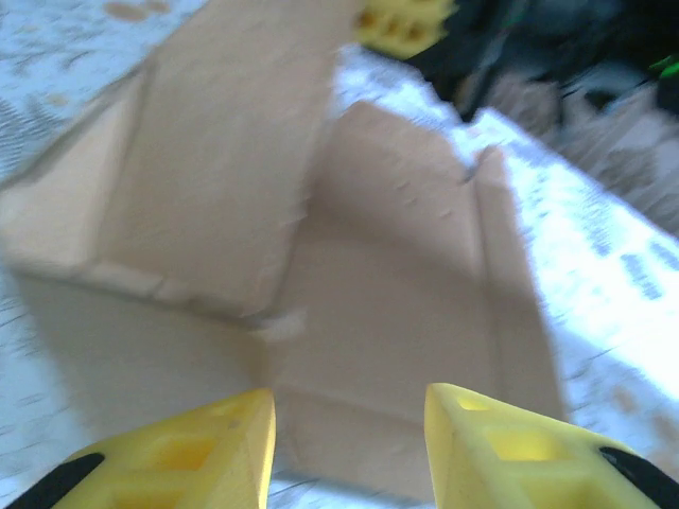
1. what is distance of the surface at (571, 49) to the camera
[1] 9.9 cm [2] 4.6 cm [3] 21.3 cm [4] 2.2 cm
[3] 21.3 cm
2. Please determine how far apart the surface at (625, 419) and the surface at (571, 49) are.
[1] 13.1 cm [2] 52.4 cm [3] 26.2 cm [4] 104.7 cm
[3] 26.2 cm
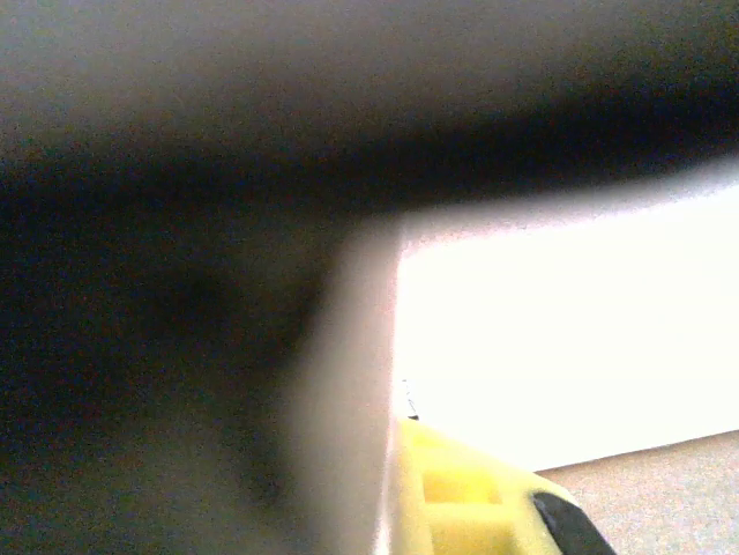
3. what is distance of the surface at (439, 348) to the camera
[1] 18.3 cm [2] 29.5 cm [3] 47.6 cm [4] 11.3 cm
[4] 11.3 cm
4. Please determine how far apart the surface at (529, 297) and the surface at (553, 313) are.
0.7 cm
